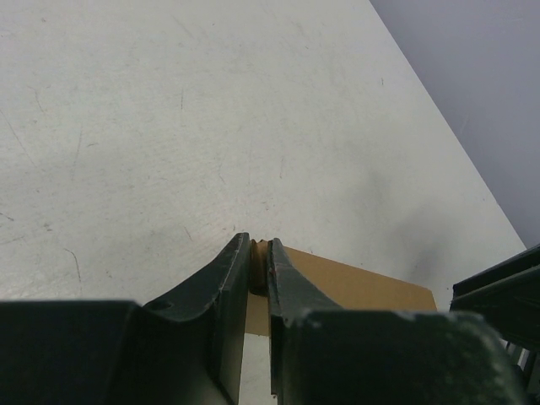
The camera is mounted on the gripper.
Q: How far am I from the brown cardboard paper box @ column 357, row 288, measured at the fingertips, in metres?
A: 0.065
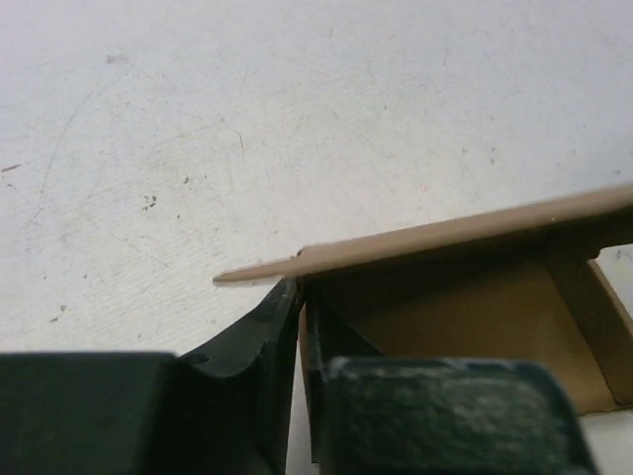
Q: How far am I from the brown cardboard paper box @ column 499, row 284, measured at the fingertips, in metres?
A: 0.099
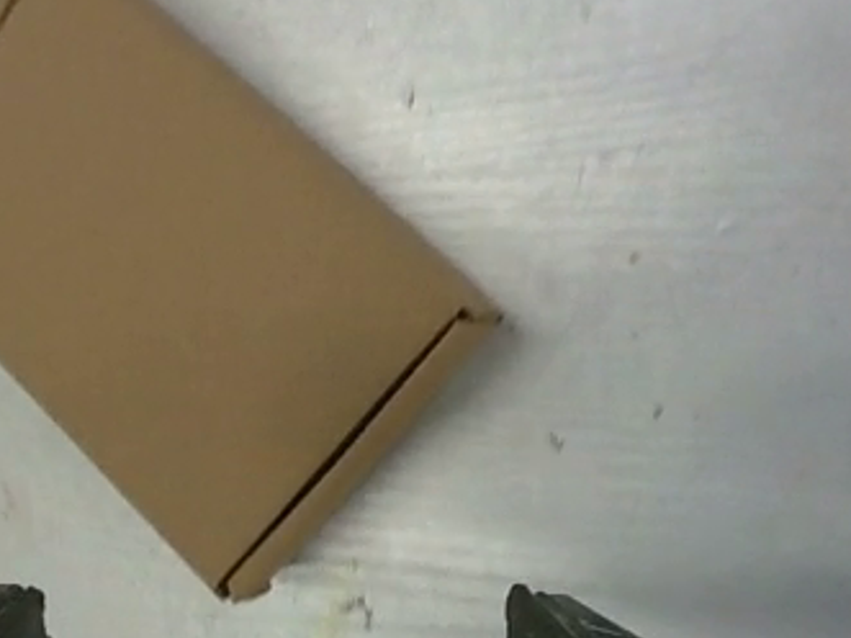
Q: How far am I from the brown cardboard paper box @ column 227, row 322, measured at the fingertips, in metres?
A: 0.074
